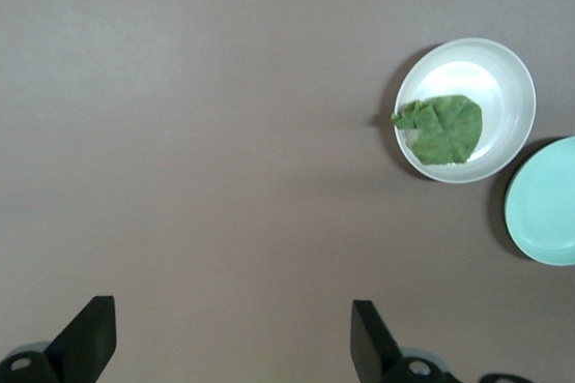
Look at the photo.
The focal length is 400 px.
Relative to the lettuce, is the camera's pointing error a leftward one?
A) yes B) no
A) yes

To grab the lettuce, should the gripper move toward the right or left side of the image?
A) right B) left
A) right

